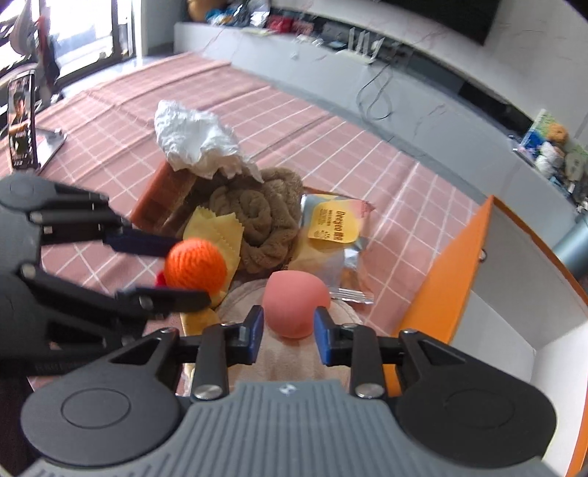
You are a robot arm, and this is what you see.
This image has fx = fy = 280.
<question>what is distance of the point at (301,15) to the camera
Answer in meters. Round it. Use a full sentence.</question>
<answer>The point at (301,15) sits 1.32 meters from the camera.</answer>
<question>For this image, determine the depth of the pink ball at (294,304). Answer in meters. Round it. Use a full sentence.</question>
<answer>The distance between the lens and the pink ball at (294,304) is 0.19 meters.</answer>
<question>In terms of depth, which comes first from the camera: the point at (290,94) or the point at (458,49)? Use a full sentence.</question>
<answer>Between the point at (290,94) and the point at (458,49), the one that comes first in depth is the point at (290,94).</answer>
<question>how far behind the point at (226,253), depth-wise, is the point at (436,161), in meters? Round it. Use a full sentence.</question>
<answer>The camera's distance to the point at (436,161) is greater than its distance to the point at (226,253) by 1.01 meters.</answer>
